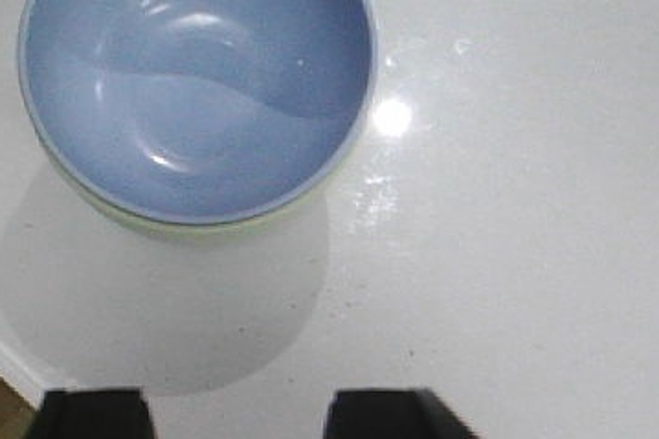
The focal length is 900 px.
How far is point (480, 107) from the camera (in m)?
0.417
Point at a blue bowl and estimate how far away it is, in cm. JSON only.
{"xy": [197, 50], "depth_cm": 40.1}
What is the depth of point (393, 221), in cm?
39.3
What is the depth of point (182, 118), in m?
0.394
